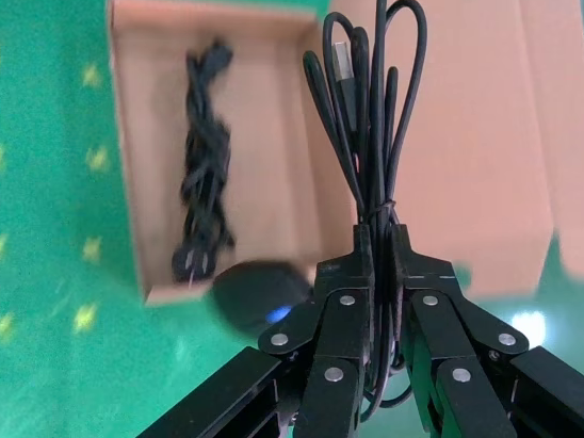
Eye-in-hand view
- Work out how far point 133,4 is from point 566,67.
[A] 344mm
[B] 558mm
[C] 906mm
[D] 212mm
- A
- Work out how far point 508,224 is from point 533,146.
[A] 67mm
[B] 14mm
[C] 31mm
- A
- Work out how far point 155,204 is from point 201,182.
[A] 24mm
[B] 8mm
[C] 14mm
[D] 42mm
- D
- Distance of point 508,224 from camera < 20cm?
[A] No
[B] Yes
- A
